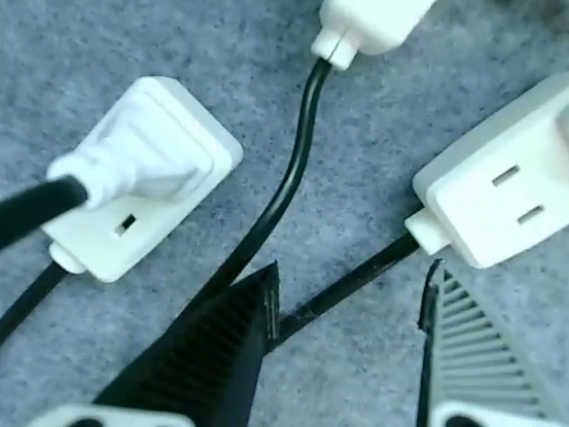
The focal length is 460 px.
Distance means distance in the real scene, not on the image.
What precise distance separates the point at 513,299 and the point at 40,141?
13.9cm

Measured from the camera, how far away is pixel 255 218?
0.427 feet

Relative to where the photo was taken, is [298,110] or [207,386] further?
[298,110]

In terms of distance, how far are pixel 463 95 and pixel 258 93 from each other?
5.3 centimetres

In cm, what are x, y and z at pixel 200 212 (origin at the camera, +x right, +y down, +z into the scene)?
(-2.3, 0.0, 13.0)

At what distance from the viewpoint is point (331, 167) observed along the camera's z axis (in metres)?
0.126

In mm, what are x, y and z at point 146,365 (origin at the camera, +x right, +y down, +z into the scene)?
(-26, 29, 90)

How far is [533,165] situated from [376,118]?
0.129 feet

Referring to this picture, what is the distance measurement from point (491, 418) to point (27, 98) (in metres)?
0.128

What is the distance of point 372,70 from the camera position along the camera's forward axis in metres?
0.118

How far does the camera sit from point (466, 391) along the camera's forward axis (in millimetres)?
83

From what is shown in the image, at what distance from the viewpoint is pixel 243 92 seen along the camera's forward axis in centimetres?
12.1

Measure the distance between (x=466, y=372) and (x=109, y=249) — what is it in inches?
3.31

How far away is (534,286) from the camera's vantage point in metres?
0.133

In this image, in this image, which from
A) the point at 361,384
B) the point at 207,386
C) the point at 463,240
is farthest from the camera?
the point at 361,384

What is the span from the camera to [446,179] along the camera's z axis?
0.108 metres

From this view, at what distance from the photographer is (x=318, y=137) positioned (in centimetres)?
12.3

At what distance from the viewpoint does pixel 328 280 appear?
13.5cm

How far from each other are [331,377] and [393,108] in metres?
0.083

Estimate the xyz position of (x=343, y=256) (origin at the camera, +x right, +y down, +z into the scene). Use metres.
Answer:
(0.017, 0.012, 0.132)

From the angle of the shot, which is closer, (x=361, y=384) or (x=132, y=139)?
(x=132, y=139)

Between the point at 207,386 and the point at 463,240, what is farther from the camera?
the point at 463,240

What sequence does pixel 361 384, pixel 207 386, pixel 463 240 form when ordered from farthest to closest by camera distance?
pixel 361 384
pixel 463 240
pixel 207 386
